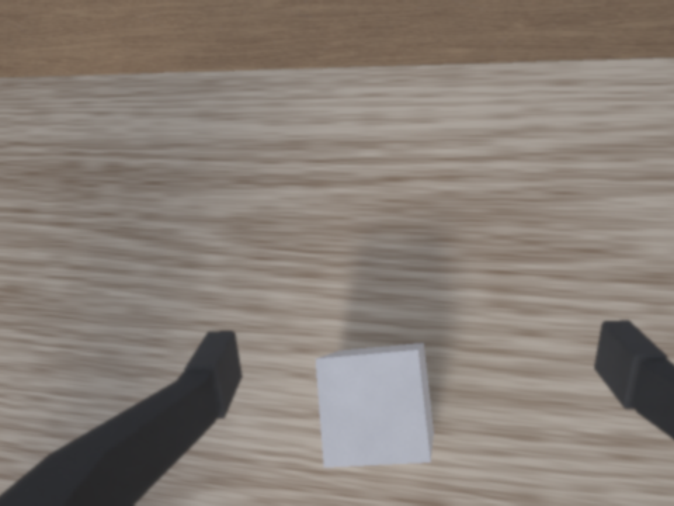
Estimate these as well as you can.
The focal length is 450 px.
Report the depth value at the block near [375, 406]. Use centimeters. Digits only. 19.7
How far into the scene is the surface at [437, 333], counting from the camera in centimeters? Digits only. 23.9
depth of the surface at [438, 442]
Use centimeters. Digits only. 23.2
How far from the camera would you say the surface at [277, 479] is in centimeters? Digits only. 25.0
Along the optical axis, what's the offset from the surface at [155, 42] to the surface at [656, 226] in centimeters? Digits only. -91.0
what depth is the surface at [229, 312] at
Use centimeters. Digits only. 27.0
